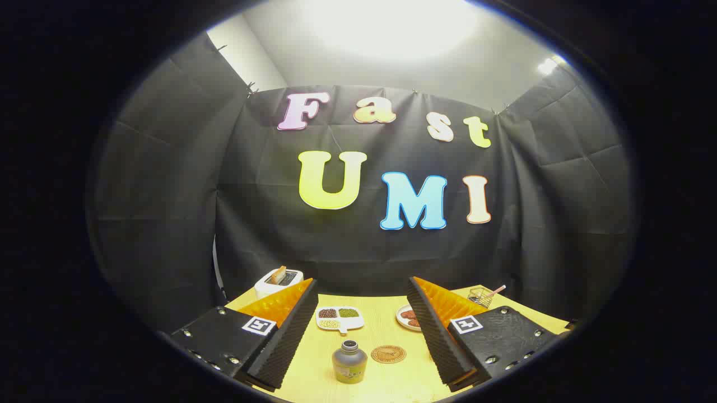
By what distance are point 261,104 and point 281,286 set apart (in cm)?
113.2

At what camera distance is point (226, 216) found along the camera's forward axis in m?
0.731

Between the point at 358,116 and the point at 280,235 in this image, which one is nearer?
the point at 280,235

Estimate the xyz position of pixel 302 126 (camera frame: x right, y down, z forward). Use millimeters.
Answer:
(-318, -490, 833)

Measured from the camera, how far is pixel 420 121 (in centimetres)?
87.8

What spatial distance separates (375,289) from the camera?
0.746m

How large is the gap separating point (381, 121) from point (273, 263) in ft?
3.175

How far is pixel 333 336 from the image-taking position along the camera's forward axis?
369mm

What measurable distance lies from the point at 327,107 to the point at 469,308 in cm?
108.5

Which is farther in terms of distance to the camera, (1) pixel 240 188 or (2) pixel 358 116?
(2) pixel 358 116

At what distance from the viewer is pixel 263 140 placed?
0.797 metres

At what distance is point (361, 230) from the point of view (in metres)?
0.774

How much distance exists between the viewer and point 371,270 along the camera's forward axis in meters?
0.756

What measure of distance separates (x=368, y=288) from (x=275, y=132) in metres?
0.996

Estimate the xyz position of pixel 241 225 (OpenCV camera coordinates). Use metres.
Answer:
(-0.581, 0.091, 0.734)

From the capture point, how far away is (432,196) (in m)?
0.818

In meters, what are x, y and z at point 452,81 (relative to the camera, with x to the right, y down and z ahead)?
(0.592, -0.962, 0.814)

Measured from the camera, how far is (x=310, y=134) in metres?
0.824

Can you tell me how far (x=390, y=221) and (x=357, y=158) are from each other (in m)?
0.361

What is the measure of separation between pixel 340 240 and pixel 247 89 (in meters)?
1.292
